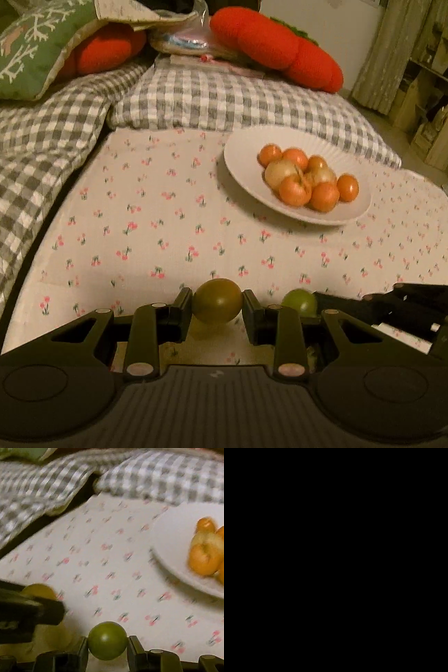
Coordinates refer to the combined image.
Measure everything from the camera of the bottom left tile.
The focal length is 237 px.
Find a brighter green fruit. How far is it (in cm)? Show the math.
Pixel: (108, 640)
Edges: (99, 624), (115, 658)
Apparent size = √((115 - 99)² + (658 - 624)²) = 38 px
Real size ≈ 2.3 cm
Distance = focal length · real size / apparent size = 237 · 2.3 / 38 = 14.3 cm
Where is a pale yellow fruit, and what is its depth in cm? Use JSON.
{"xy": [60, 636], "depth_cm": 24.0}
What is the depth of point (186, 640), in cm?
22.5
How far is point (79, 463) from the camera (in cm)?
44.6
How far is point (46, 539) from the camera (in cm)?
37.7
